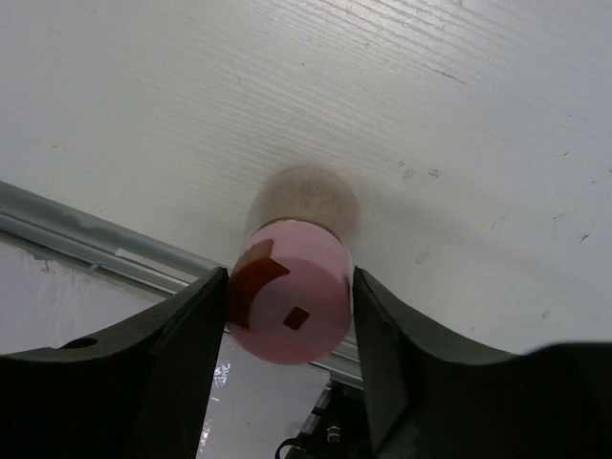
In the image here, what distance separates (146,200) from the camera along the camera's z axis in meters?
0.235

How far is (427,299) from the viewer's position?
0.809 ft

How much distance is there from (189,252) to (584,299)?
257mm

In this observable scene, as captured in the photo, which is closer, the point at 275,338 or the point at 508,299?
the point at 275,338

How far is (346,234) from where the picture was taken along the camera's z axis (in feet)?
0.766

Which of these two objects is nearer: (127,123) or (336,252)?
(336,252)

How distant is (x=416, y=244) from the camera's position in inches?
9.16

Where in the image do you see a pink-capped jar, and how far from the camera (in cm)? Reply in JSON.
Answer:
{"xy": [293, 300], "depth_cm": 13.2}

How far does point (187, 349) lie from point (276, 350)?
0.047m

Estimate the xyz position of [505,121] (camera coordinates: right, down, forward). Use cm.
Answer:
(10.8, -6.2, 20.2)

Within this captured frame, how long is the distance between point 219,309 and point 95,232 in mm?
159

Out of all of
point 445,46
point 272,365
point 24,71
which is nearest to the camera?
point 445,46

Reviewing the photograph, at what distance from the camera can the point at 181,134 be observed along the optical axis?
218mm

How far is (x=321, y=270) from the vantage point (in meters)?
0.130

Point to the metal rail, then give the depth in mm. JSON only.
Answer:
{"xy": [105, 239], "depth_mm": 247}

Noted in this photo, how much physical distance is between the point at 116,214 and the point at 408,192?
185 millimetres

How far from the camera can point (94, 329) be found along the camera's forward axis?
273 millimetres

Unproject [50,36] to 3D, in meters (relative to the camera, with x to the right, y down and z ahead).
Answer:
(-0.141, -0.109, 0.203)

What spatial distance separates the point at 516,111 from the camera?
199 mm
